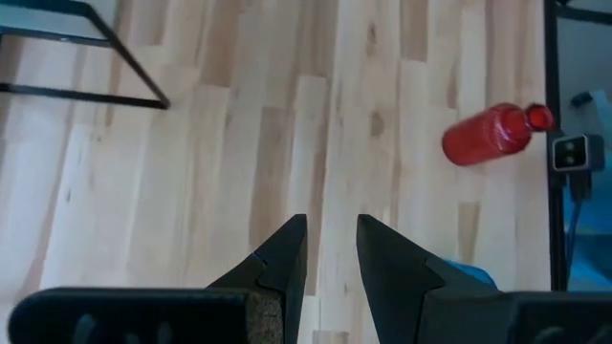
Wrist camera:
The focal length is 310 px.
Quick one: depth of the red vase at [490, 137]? 330 mm
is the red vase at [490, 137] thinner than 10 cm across Yes
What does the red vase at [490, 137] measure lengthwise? 127 mm
